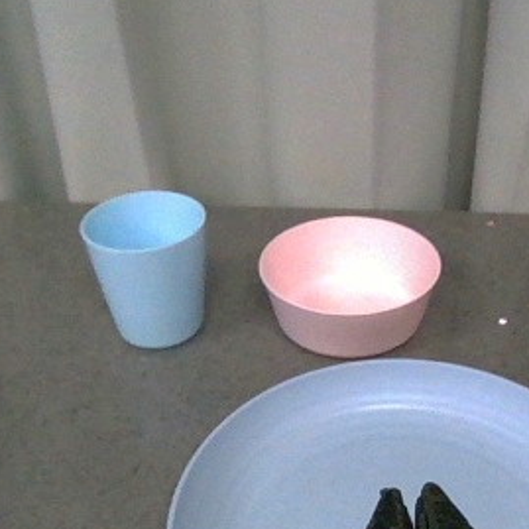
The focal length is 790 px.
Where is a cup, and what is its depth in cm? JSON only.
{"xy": [146, 303], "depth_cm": 49.5}
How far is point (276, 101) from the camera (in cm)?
63.6
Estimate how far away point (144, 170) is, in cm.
66.5
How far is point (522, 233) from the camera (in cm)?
66.9
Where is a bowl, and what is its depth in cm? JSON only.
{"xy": [349, 282], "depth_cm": 57.6}
